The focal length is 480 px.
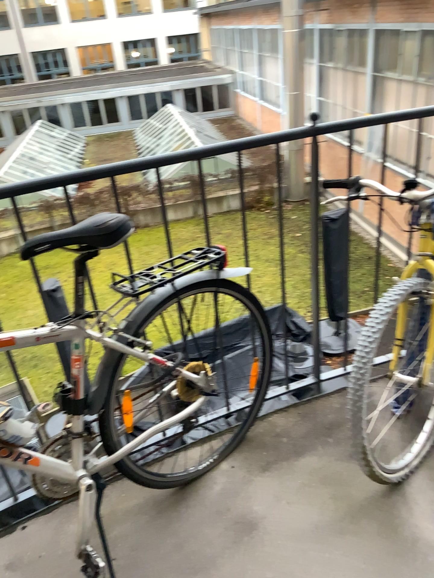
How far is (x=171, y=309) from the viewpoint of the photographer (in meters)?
1.40

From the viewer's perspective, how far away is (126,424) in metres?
1.39

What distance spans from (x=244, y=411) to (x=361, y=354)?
23.3 inches

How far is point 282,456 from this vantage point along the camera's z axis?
1635mm

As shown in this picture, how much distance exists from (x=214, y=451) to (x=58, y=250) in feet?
2.92

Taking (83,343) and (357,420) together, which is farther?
(357,420)

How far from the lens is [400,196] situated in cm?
145

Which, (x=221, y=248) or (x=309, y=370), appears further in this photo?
(x=309, y=370)

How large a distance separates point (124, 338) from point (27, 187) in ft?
1.49

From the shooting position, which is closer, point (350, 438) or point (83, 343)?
point (83, 343)

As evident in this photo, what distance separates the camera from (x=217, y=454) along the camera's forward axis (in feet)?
5.43

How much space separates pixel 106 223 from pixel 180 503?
3.02ft

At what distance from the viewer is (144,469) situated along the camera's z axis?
1.52 metres

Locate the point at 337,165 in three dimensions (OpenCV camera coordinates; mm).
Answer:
(385, -376, 1529)

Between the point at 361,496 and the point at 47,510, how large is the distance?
39.0 inches

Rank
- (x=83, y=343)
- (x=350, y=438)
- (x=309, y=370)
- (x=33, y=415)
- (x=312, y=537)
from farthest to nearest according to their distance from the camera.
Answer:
1. (x=309, y=370)
2. (x=350, y=438)
3. (x=312, y=537)
4. (x=83, y=343)
5. (x=33, y=415)

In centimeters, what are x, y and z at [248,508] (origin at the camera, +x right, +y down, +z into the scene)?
(10, 69, 147)

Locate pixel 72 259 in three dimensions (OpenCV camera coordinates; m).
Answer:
(-0.36, -0.06, 1.19)

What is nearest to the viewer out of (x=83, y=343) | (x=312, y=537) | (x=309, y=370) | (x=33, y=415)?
(x=33, y=415)

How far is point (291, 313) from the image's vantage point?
1.76 meters

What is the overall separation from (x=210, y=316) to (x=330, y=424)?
2.09 ft

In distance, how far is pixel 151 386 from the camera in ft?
4.76

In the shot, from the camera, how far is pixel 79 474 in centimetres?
134
